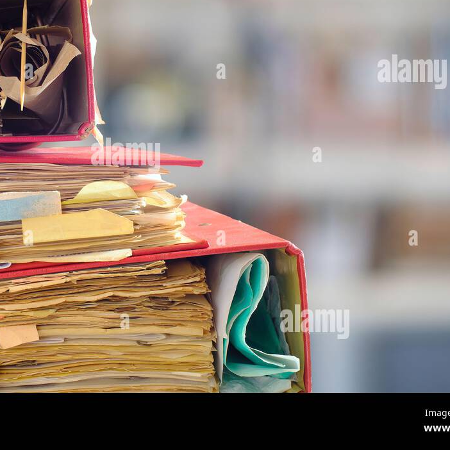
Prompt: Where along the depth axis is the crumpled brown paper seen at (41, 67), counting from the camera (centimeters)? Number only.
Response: 33.0

